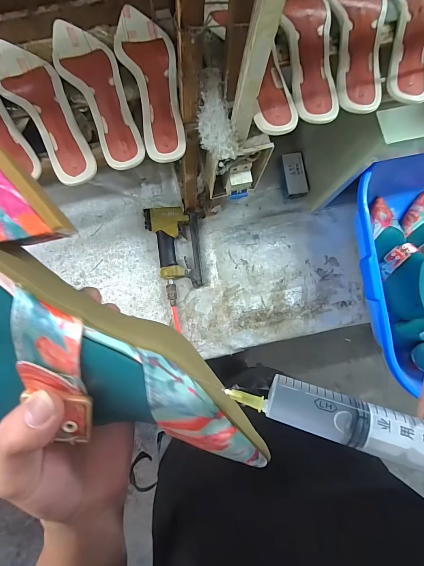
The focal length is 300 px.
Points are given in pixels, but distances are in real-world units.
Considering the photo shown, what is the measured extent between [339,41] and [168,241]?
0.454 metres

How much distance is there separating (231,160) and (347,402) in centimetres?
39.3

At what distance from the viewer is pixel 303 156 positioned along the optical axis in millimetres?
750

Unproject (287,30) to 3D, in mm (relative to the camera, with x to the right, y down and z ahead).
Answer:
(100, -343, 426)

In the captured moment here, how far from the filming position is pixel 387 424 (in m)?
0.133

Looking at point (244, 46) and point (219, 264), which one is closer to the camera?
point (244, 46)

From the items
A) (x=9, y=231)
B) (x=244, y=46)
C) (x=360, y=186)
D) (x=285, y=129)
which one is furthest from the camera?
(x=360, y=186)

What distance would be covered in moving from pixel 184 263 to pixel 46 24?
487 millimetres

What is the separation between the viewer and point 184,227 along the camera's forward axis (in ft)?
2.412

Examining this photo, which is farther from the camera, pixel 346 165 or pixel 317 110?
pixel 346 165

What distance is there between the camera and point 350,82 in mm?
432

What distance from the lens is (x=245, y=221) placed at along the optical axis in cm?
74.9

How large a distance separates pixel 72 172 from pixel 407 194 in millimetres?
742

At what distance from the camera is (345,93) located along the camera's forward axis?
0.427m

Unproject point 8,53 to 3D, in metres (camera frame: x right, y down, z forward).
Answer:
(-0.310, -0.346, 0.431)

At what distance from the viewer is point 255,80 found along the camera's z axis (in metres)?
0.359

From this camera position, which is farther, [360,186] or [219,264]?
[219,264]

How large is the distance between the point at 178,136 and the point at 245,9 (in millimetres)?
167

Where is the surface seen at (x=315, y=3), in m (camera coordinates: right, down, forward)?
(0.138, -0.380, 0.432)

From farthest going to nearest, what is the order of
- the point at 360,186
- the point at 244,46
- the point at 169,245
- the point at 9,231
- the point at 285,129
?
the point at 169,245, the point at 360,186, the point at 285,129, the point at 244,46, the point at 9,231

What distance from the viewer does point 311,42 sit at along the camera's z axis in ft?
1.422

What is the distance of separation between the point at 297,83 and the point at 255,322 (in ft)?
1.528

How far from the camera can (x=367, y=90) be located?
0.430 m
